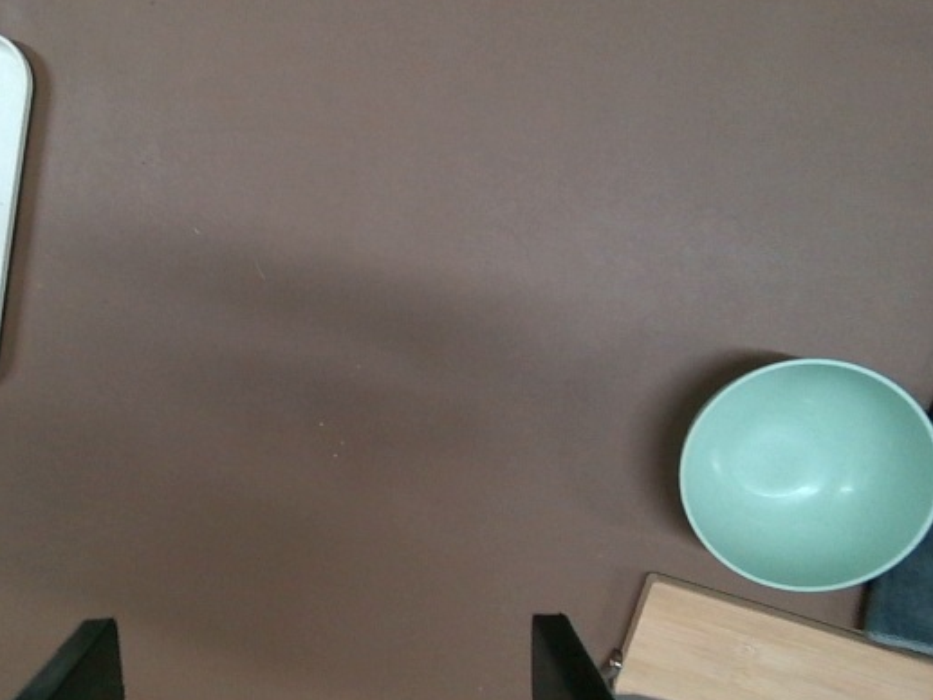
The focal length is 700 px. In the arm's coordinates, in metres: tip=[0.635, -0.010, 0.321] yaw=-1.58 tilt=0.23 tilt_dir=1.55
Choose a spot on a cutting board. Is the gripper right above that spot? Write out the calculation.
Cutting board: at (757, 672)
Spot straight below the gripper: (461, 407)
Gap right in the image ≈ 0.190 m
Gap up in the image ≈ -0.167 m
Image right, in the arm's axes = (cos(yaw), sin(yaw)) = (cos(-1.58), sin(-1.58)) = (-0.009, -1.000)
Image up, in the arm's axes = (-sin(yaw), cos(yaw)) = (1.000, -0.009)
Move = gap right × image right + gap up × image up = 0.190 × (-0.009, -1.000) + (-0.167) × (1.000, -0.009) = (-0.169, -0.188) m
Target = tip + move = (0.635, -0.010) + (-0.169, -0.188) = (0.466, -0.198) m
Length of the move = √((-0.169)² + (-0.188)²) = 0.253 m
Lined up (within 0.02 m)? 0.253 ≥ 0.02, so no
